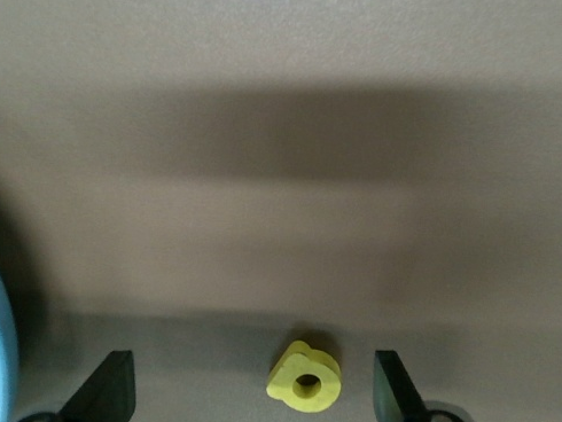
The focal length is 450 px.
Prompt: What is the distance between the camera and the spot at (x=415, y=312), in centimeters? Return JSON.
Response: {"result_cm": 16.0}

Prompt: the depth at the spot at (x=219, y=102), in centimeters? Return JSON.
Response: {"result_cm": 13.9}

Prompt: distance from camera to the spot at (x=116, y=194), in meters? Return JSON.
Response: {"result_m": 0.153}

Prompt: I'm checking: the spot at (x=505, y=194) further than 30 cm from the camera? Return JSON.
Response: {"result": false}

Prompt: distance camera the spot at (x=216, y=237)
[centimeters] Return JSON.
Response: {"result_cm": 15.6}

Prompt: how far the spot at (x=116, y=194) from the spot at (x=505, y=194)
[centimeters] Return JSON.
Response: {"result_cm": 12.9}

